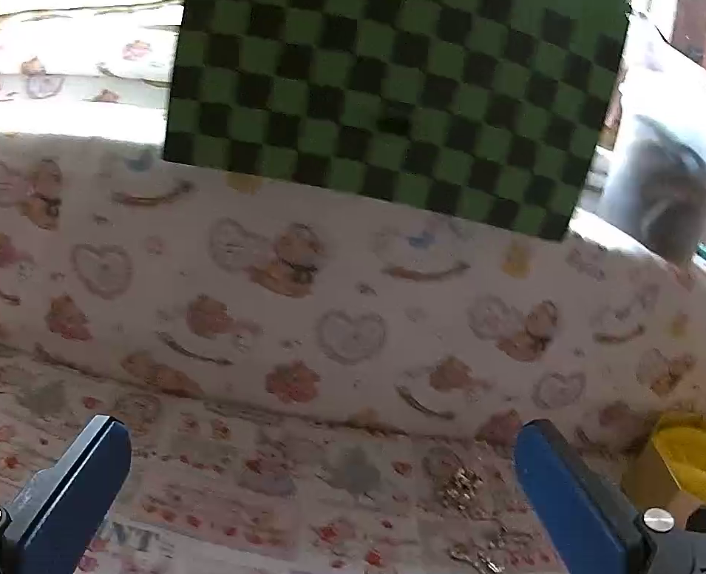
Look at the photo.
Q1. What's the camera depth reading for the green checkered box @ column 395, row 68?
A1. About 146 millimetres.

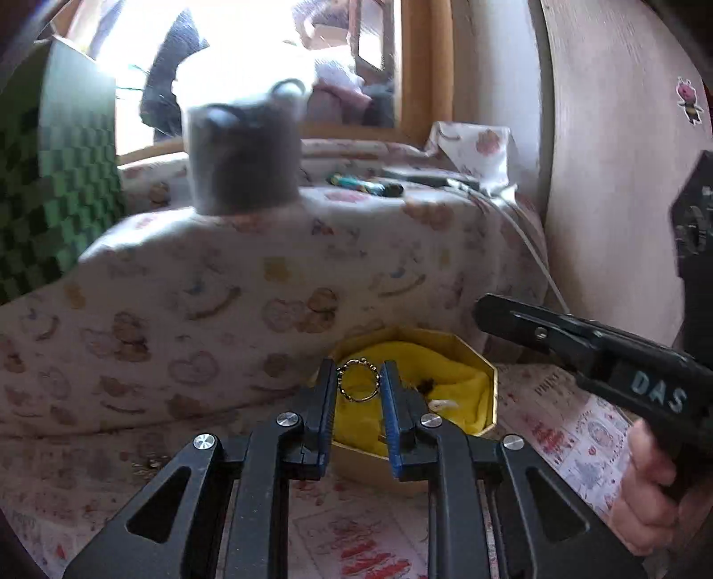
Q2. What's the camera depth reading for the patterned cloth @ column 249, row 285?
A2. About 150 millimetres.

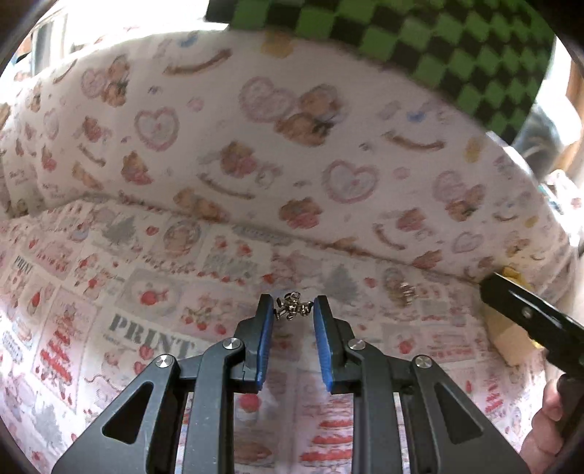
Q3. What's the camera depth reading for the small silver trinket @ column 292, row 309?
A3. About 127 millimetres.

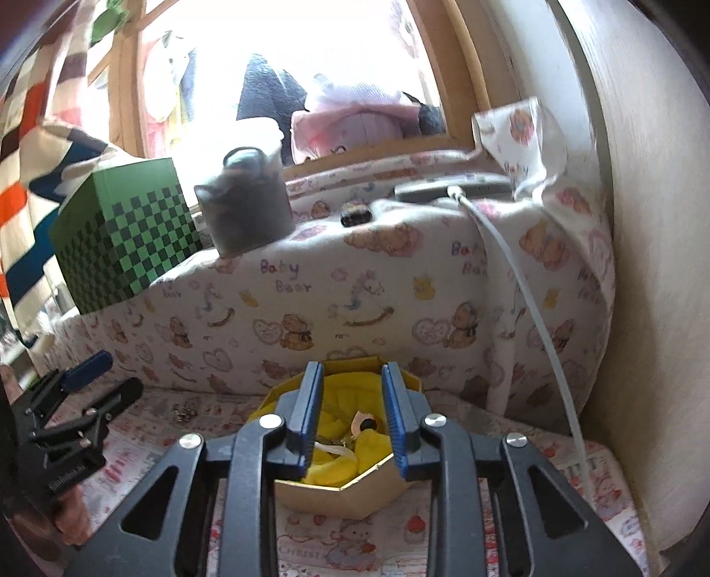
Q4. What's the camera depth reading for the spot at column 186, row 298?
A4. About 212 millimetres.

